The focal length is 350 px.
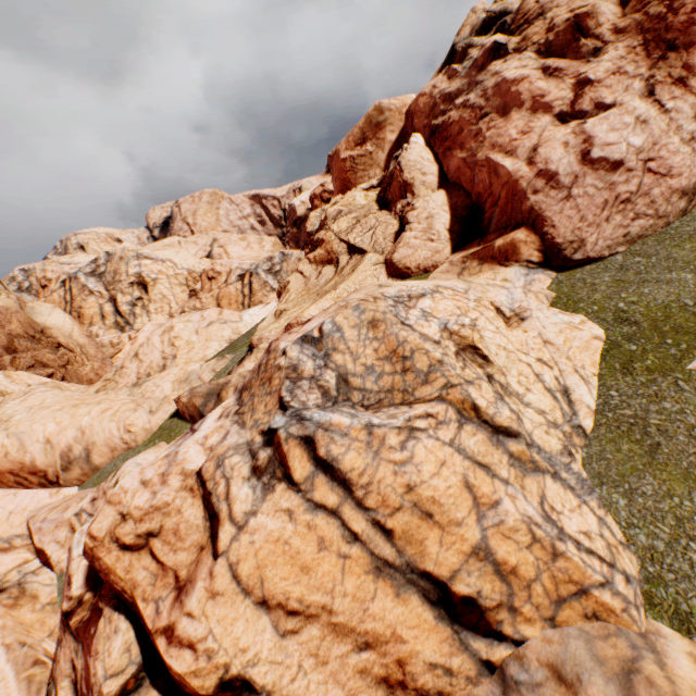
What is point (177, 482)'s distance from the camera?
4.18 m

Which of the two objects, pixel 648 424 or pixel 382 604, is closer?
pixel 382 604

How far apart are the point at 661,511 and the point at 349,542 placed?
11.3 feet

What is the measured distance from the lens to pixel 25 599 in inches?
252

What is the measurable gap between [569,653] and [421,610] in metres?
1.30

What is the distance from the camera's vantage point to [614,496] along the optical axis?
161 inches

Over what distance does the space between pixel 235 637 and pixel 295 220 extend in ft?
259

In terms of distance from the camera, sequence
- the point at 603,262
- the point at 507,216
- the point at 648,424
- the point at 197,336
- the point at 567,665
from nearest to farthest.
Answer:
the point at 567,665
the point at 648,424
the point at 603,262
the point at 507,216
the point at 197,336

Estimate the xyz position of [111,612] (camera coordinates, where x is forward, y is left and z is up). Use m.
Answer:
(4.51, 3.07, -3.43)

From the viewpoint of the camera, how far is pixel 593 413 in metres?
4.79

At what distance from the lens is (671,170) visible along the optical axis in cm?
608

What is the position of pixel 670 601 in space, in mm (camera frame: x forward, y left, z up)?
(3377, -3129, -2464)

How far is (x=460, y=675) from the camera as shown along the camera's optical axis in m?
3.35

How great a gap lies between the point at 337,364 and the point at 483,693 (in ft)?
11.5

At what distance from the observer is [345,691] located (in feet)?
11.0

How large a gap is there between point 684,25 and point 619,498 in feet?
26.6

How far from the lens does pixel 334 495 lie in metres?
3.59

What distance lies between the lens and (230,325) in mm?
12820

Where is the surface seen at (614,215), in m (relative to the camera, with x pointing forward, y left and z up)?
(6.34, -4.86, 2.41)

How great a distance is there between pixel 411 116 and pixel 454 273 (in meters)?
6.80

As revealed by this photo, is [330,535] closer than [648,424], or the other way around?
[330,535]

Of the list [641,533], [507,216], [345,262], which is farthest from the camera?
[345,262]

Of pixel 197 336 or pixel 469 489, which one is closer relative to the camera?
pixel 469 489
